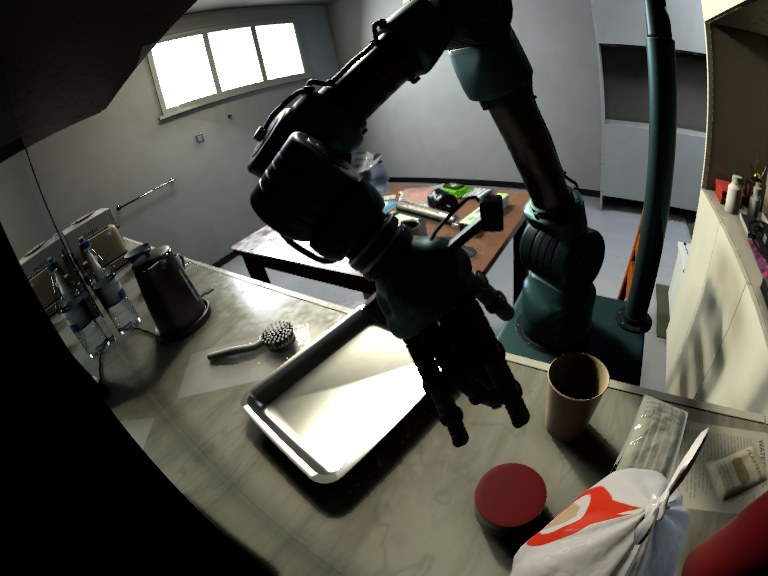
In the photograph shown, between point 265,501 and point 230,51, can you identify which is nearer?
point 265,501

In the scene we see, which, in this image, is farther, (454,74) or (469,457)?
(454,74)

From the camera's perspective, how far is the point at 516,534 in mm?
332

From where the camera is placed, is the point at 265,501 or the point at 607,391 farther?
the point at 607,391

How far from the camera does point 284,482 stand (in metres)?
0.460

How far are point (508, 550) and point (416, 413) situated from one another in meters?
0.257

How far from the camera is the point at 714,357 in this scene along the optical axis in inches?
27.61

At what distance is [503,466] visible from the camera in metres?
0.384

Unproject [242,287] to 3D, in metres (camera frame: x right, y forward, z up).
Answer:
(-0.422, 1.009, 0.001)

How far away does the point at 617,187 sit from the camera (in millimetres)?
2681

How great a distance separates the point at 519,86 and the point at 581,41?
10.881 feet

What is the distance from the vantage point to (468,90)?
0.409 m

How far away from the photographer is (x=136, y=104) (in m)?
2.306

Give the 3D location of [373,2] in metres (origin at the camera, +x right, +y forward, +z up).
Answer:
(-0.123, 3.262, 3.356)

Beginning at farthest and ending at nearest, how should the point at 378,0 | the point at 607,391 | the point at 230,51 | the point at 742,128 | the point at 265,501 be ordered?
the point at 378,0 > the point at 230,51 > the point at 742,128 > the point at 607,391 > the point at 265,501

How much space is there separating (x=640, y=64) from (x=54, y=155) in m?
5.034

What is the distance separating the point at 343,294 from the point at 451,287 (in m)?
2.261

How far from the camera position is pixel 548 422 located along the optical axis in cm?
43.4

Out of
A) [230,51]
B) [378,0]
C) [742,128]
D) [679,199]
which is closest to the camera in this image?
[742,128]

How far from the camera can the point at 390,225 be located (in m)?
0.292

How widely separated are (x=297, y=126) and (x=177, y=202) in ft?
10.603

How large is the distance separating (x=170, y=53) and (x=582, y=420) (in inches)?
149.12

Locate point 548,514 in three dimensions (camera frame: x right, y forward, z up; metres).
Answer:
(0.203, 0.347, -0.280)
